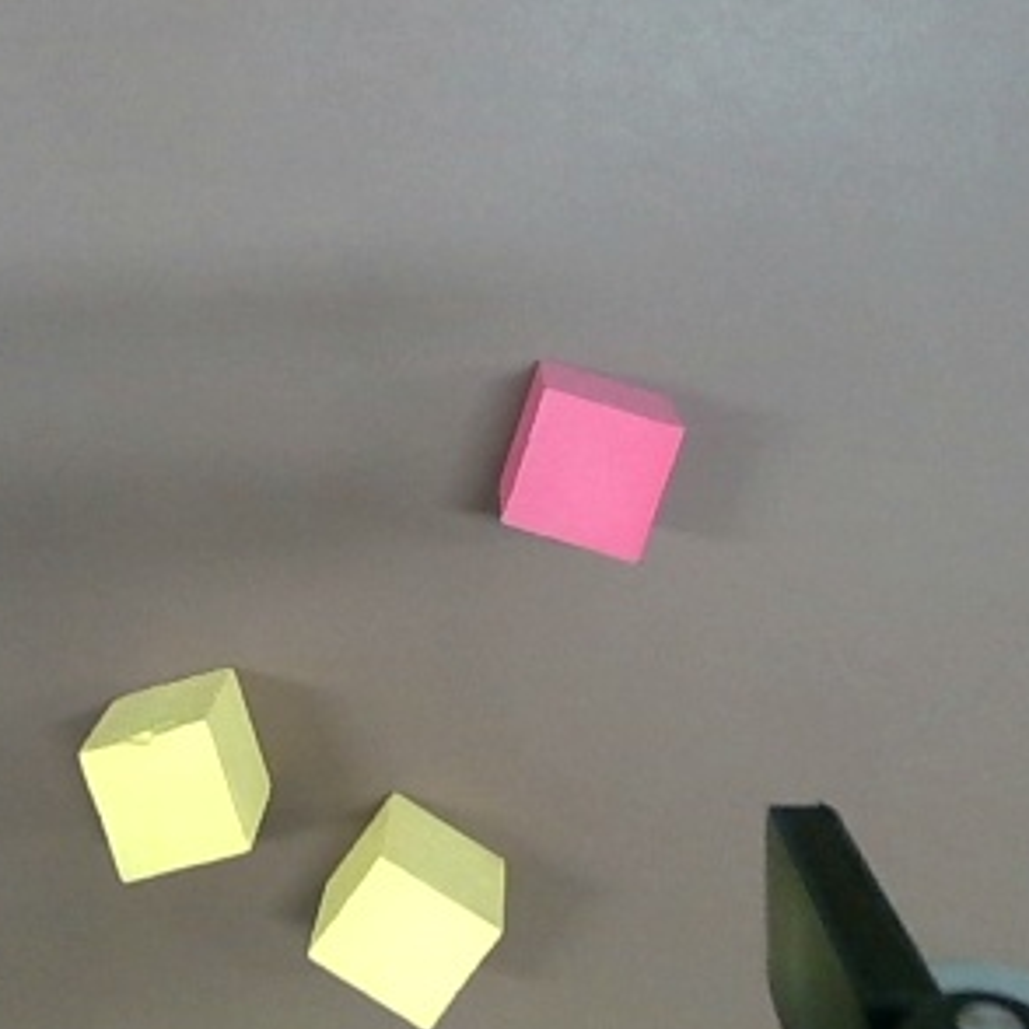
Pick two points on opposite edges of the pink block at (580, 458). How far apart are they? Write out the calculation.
Actual span ~ 6.3 cm
Edges: (514, 436), (664, 486)
Apparent span = sqrt((664 - 514)**2 + (486 - 436)**2) = 158 px
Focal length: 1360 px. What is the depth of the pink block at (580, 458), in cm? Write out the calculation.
Depth = focal length * actual span / apparent span = 1360 * 6.3 / 158 = 54.2 cm
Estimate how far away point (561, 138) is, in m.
0.582
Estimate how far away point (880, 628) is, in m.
0.611
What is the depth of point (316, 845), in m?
0.639
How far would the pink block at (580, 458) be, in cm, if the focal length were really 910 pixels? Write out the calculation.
Depth = focal length * actual span / apparent span = 910 * 6.3 / 158 = 36.3 cm
